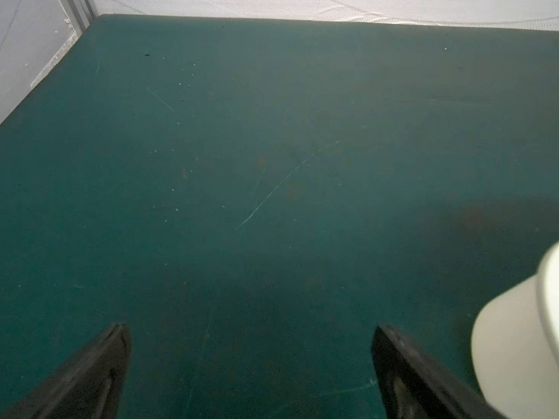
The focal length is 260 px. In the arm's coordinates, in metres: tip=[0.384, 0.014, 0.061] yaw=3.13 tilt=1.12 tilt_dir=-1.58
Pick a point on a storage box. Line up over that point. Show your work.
Storage box: at (545, 350)
Going straight down, the gripper lands at: (254, 360)
Offset right in the picture ≈ 0.101 m
Offset up in the picture ≈ -0.004 m
Picture right, in the arm's axes = (cos(yaw), sin(yaw)) = (cos(3.13), sin(3.13)) = (-1.000, 0.012)
Picture up, in the arm's axes = (-sin(yaw), cos(yaw)) = (-0.012, -1.000)
Move = offset right * picture right + offset up * picture up = 0.101 * (-1.000, 0.012) + (-0.004) * (-0.012, -1.000) = (-0.101, 0.005) m
Target = tip + move = (0.384, 0.014) + (-0.101, 0.005) = (0.283, 0.019) m
Distance to move = sqrt((-0.101)^2 + 0.005^2) = 0.101 m
Lined up before moving (within 0.02 m)? 0.101 >= 0.02, so no
